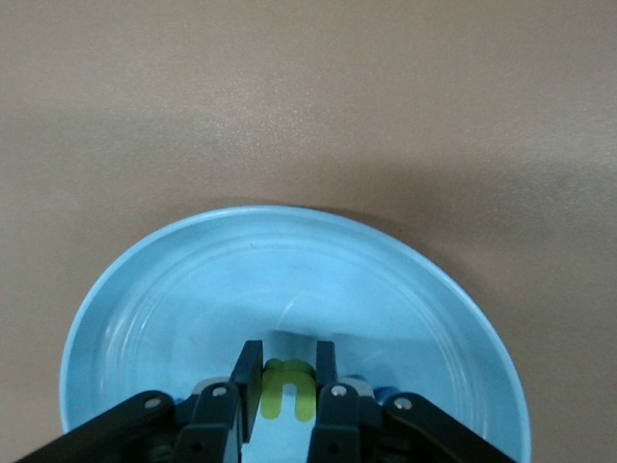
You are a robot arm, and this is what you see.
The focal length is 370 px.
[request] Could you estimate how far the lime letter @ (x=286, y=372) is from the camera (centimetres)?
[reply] Around 14.8 cm.
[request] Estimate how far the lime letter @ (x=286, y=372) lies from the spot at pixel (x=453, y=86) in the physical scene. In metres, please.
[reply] Around 0.131 m.
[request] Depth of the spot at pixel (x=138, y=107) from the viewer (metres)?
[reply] Around 0.165 m.
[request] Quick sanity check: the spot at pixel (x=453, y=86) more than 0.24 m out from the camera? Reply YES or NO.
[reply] NO.
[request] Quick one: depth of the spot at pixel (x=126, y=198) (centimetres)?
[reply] Around 17.4 cm.
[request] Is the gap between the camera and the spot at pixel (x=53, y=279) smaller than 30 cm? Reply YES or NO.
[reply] YES.
